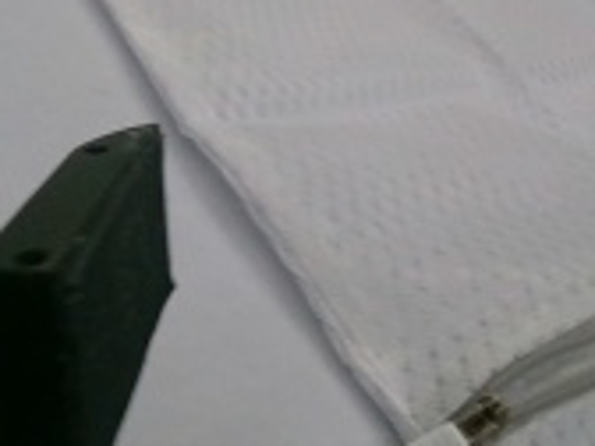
Q: How far away from the viewer does the bag at 426,65 sit?
A: approximately 29.4 centimetres
Q: Check whether the distance from the camera to pixel 348,146 exceeds 62 centimetres.
A: no
Q: Please compute the straight-line distance between the bag at 426,65 and pixel 214,430.
A: approximately 17.5 centimetres
